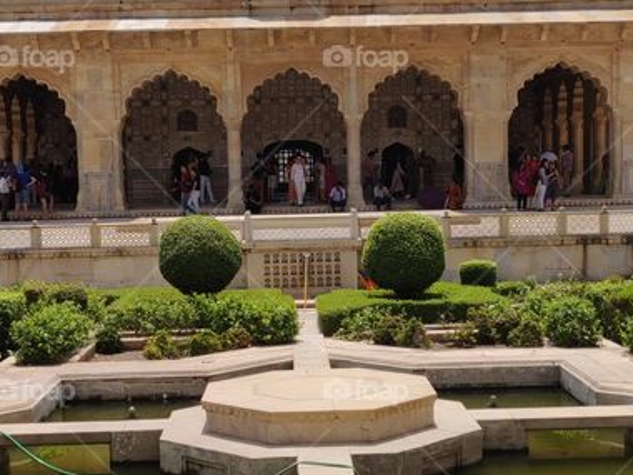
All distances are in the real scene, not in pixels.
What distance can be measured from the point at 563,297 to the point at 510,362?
2226 mm

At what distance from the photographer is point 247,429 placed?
8.48 metres

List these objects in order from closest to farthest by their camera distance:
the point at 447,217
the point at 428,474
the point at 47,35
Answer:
the point at 428,474 < the point at 447,217 < the point at 47,35

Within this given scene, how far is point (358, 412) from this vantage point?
27.2 feet

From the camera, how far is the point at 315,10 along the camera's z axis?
2354cm

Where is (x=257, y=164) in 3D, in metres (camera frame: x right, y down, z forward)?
(-1.44, -1.78, 27.87)

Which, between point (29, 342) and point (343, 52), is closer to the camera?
point (29, 342)

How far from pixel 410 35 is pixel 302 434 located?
15862 millimetres

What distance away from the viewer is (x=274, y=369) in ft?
39.0

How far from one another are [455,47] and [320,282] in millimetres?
8390

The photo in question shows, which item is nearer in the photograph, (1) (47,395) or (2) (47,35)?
(1) (47,395)

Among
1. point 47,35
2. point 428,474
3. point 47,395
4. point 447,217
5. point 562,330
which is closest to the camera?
point 428,474

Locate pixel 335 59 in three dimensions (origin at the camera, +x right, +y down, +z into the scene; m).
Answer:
(0.40, -3.63, 23.33)

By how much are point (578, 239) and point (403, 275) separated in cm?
430

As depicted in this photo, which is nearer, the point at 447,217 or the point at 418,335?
the point at 418,335

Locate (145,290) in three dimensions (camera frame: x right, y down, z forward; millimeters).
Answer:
(-2356, 739, 15772)

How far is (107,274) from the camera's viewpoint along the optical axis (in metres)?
17.0

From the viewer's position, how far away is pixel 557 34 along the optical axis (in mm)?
23202

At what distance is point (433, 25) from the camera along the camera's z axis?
22443 millimetres

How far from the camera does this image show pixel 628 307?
1351 centimetres

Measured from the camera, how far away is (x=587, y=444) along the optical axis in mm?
9227

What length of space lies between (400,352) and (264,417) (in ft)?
13.7

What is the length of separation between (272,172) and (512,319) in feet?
50.5
